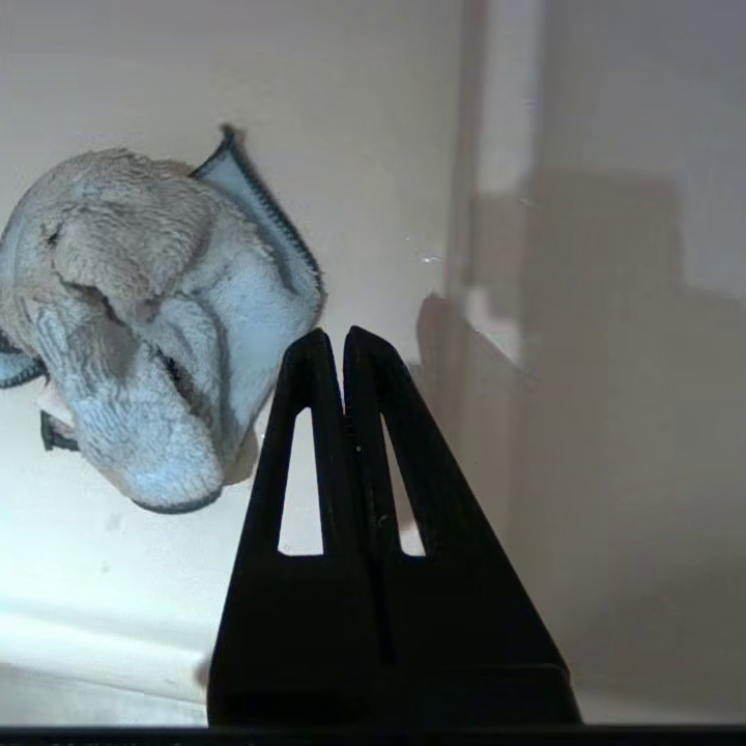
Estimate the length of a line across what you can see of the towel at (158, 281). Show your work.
Actual size ≈ 13.8 cm
Edge pixels: (57, 446), (239, 151)
Size in pixels = √((239 − 57)² + (446 − 151)²) = 347 px
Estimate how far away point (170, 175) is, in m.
0.232
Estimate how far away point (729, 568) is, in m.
0.237
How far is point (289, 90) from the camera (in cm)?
27.0
